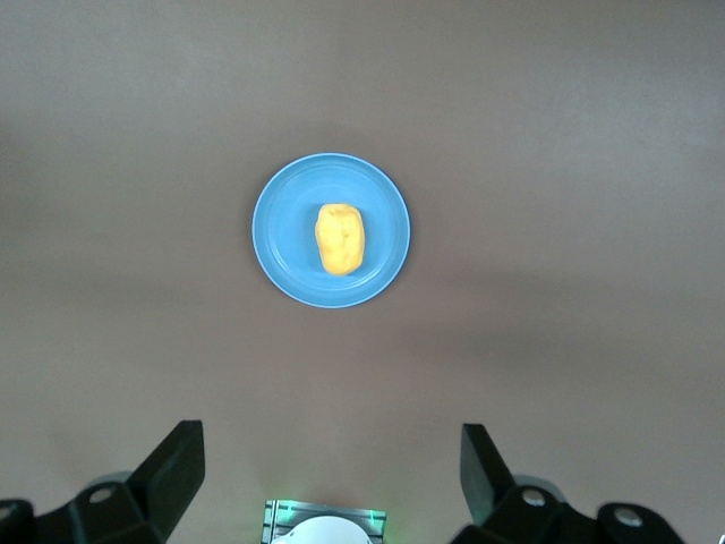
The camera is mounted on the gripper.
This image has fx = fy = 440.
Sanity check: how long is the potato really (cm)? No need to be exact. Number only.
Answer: 9
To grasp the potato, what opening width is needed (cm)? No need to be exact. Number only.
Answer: 6
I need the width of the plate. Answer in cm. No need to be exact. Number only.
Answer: 20
